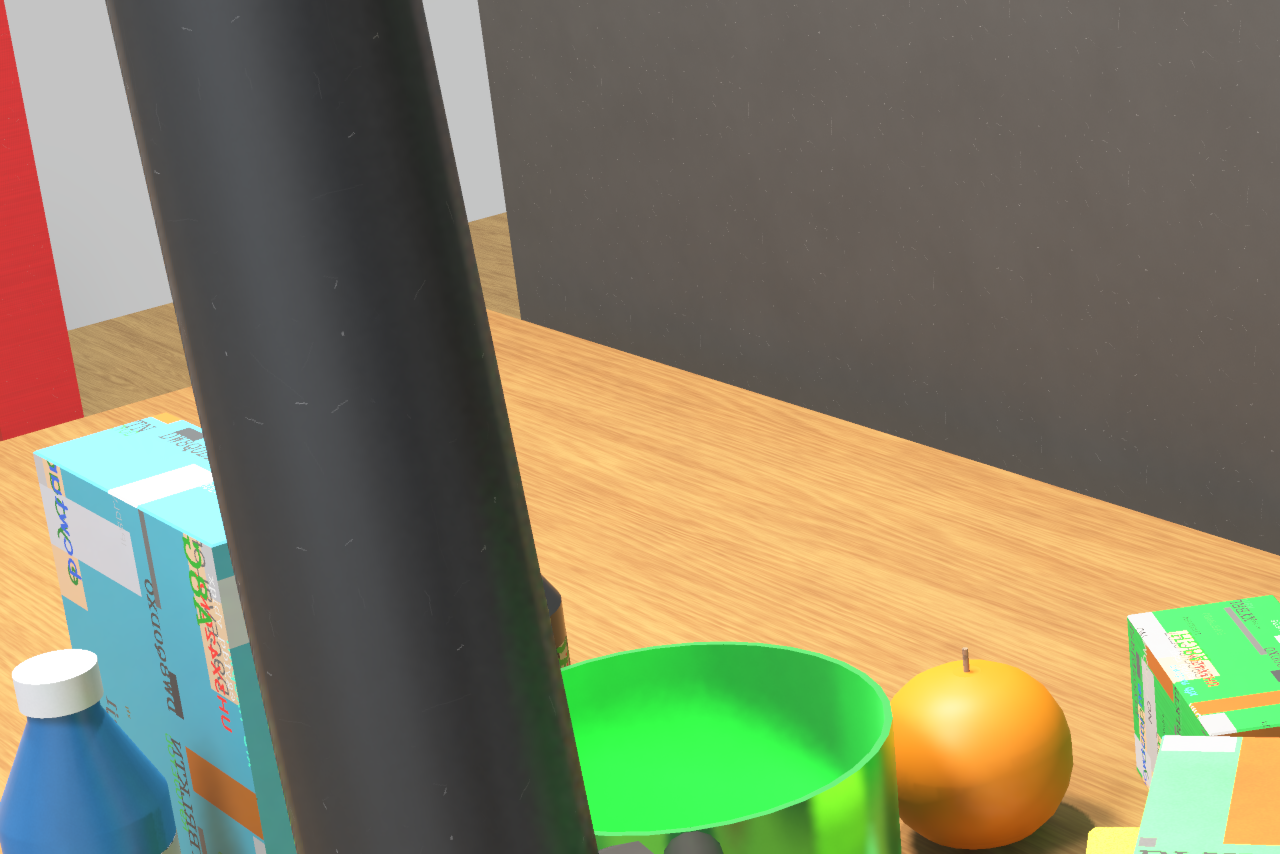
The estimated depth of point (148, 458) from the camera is 104.2 centimetres.
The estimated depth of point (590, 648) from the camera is 134.8 centimetres.
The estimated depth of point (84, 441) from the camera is 107.4 centimetres.
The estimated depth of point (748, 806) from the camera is 111.1 centimetres.
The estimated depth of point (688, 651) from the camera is 109.5 centimetres.
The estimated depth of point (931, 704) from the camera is 107.4 centimetres.
